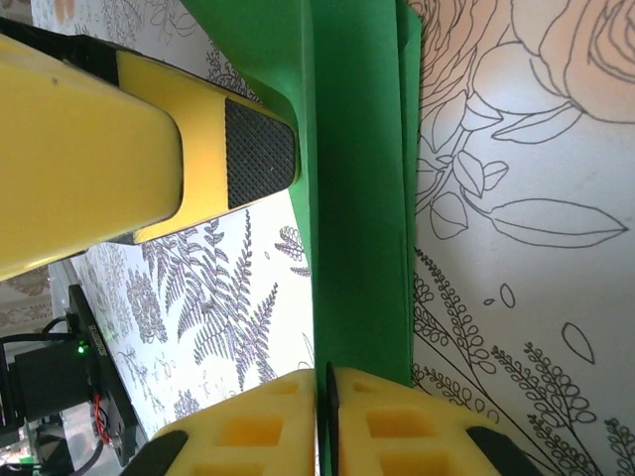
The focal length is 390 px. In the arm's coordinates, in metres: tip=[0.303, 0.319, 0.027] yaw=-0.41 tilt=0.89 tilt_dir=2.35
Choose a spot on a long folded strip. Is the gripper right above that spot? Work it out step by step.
Long folded strip: at (359, 197)
Going straight down, the gripper lands at: (367, 364)
Error right in the picture ≈ 0.004 m
Error up in the picture ≈ 0.044 m
Picture right, in the arm's axes = (cos(yaw), sin(yaw)) = (cos(-0.41), sin(-0.41)) = (0.917, -0.399)
Picture up, in the arm's axes = (-sin(yaw), cos(yaw)) = (0.399, 0.917)
Move = error right × picture right + error up × picture up = 0.004 × (0.917, -0.399) + 0.044 × (0.399, 0.917) = (0.021, 0.039) m
New position = tip + move = (0.303, 0.319) + (0.021, 0.039) = (0.324, 0.358) m
Length of the move = √(0.021² + 0.039²) = 0.044 m
Lined up (within 0.02 m)? 0.044 ≥ 0.02, so no
